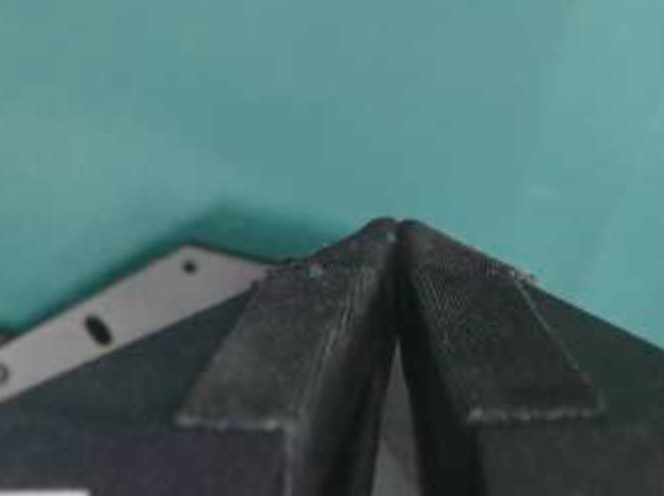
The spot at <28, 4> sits 426 millimetres from the camera.
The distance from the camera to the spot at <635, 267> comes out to 460 millimetres.
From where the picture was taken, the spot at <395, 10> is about 426 millimetres away.
